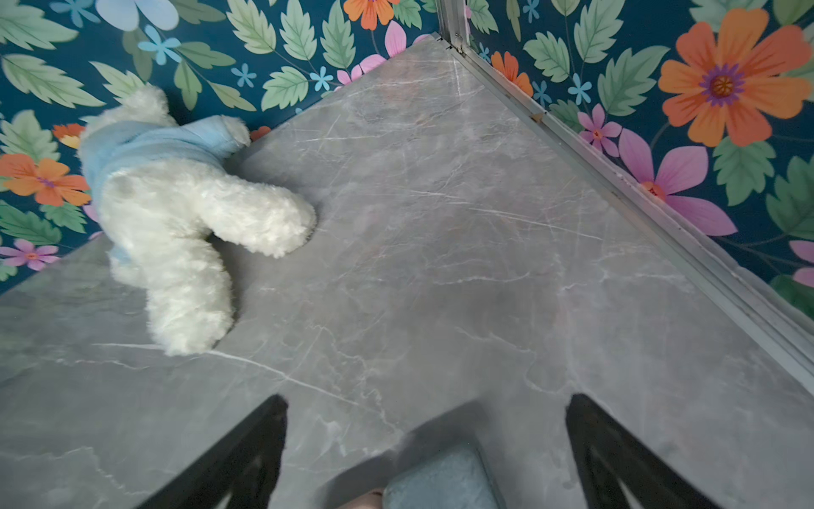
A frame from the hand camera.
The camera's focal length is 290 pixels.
Query: Report fingertip-to-white teddy bear near <177, 211> range.
(A) 11.0 inches
(B) 21.4 inches
(C) 2.9 inches
(D) 5.7 inches
Result: A
